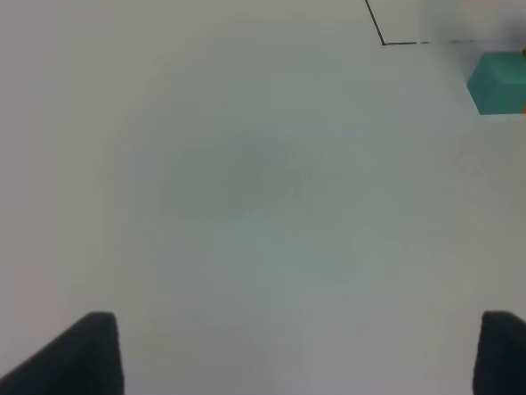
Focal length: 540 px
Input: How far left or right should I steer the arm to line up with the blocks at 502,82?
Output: Right 182 mm.
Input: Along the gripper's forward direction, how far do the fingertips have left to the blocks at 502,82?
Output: 366 mm.
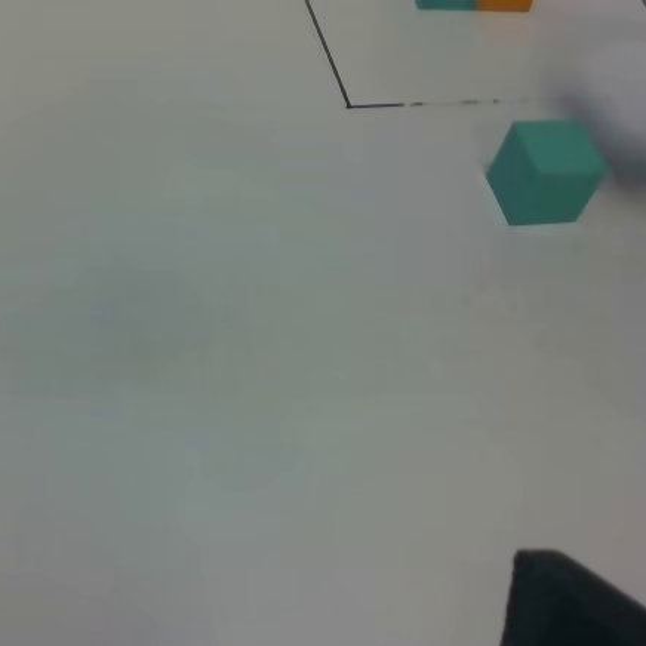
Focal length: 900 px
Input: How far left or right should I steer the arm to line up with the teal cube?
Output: Right 180 mm.
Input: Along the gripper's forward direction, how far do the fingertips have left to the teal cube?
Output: 366 mm.
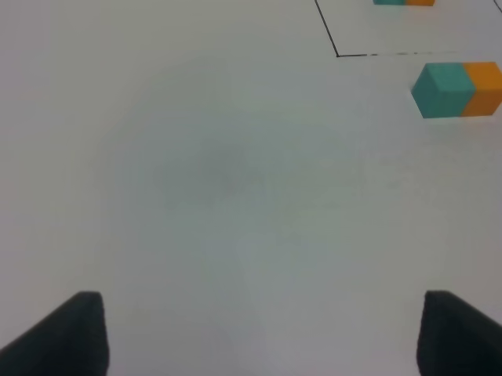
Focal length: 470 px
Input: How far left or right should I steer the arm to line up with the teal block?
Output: Right 180 mm.
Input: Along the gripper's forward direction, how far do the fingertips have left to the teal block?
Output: 366 mm.
